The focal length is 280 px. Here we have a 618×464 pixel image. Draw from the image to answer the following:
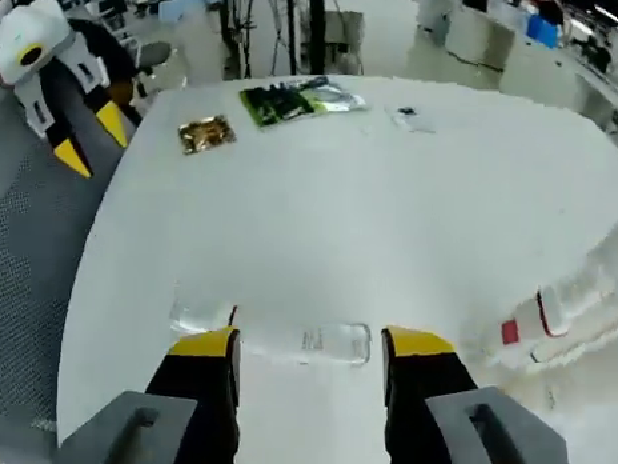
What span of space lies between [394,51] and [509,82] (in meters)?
1.368

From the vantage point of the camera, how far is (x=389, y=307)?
19.1 centimetres

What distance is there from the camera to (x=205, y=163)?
27.1cm

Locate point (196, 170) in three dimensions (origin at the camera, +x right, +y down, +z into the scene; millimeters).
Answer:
(-114, -61, 265)

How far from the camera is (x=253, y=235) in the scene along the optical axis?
0.222 meters

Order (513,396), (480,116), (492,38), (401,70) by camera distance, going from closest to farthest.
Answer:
1. (513,396)
2. (480,116)
3. (401,70)
4. (492,38)

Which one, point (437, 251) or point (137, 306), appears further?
point (437, 251)

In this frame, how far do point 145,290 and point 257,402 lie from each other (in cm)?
11.7

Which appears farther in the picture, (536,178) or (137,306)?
(536,178)

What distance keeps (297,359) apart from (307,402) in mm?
35

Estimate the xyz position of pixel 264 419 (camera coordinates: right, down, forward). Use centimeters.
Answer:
(-2.7, 11.6, 14.4)

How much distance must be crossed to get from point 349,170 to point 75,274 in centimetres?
29.6

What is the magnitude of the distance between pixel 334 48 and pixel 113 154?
6.326 ft

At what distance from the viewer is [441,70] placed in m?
2.279

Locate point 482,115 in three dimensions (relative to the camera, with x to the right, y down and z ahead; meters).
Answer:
(0.288, -0.186, 0.371)

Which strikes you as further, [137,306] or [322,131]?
[322,131]

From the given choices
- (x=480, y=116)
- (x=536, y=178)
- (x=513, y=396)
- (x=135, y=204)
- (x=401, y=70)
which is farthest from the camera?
(x=401, y=70)

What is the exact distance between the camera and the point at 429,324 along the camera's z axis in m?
0.183

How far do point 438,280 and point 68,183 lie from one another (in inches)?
14.53

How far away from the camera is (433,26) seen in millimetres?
2844

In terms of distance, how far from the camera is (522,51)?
156.4cm

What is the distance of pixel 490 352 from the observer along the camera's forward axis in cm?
14.2

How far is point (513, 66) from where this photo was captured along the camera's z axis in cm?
175.1
